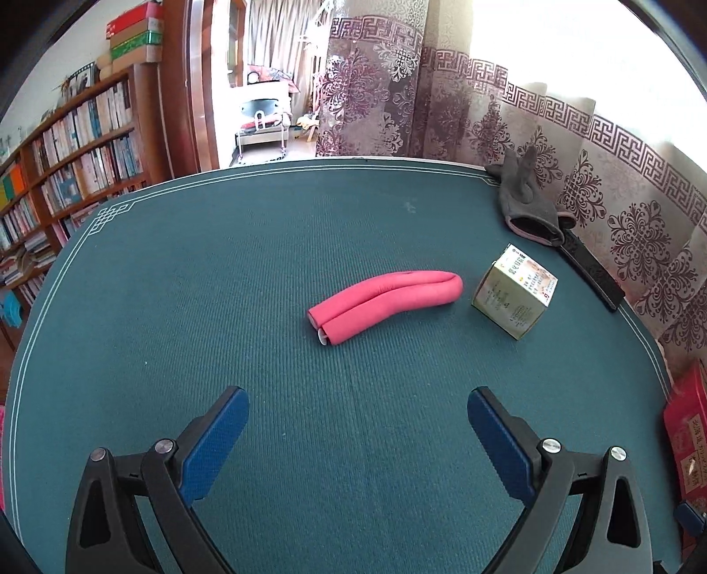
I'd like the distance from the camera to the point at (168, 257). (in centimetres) 21.2 centimetres
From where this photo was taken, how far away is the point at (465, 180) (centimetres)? 37.6 centimetres
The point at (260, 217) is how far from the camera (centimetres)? 25.7 centimetres
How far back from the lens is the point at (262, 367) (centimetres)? 16.1 centimetres
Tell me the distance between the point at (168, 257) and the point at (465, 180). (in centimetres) 42.3 centimetres
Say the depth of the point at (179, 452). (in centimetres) 6.2 centimetres
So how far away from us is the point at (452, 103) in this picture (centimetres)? 36.5 centimetres
